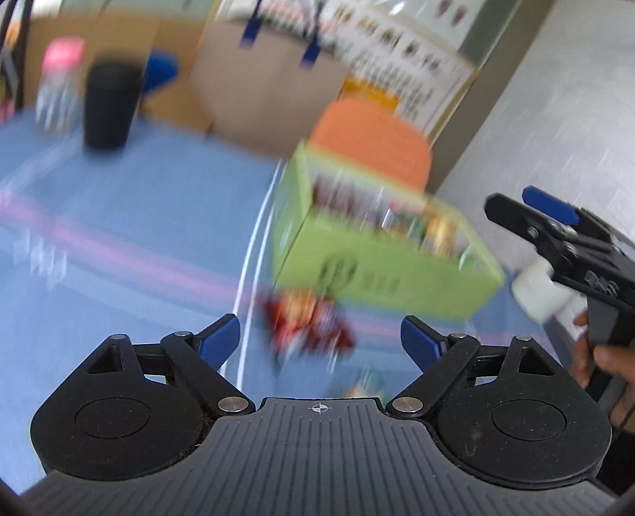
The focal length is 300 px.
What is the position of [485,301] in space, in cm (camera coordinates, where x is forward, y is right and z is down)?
(35.1, 21.8, 7.0)

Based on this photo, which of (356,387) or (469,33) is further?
(469,33)

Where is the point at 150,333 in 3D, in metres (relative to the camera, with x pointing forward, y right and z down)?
(0.184, -0.126, 0.062)

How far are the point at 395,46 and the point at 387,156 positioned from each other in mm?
476

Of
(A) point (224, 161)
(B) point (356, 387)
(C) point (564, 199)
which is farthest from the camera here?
(C) point (564, 199)

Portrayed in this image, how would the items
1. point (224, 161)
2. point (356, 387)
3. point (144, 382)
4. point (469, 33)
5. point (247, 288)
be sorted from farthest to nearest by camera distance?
1. point (469, 33)
2. point (224, 161)
3. point (247, 288)
4. point (356, 387)
5. point (144, 382)

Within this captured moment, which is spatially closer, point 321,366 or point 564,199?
point 321,366

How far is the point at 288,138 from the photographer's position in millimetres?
813

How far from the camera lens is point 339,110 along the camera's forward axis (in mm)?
691

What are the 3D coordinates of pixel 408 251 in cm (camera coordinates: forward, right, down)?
(27.0, 8.0, 0.2)

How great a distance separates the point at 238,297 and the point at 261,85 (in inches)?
26.51

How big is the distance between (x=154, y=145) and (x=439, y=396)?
449 millimetres

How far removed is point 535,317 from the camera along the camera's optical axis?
52.2 centimetres

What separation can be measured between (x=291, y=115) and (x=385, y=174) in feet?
1.024

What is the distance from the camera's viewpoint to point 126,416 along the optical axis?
4.7cm

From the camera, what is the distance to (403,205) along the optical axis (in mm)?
426

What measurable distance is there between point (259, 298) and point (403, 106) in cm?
100.1

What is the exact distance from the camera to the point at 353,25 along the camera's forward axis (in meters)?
0.802

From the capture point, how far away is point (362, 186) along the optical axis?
0.398 m

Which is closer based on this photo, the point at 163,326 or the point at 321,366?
the point at 163,326

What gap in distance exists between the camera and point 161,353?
8.2cm

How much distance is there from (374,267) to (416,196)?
198 millimetres

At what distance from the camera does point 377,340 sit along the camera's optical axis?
288 mm
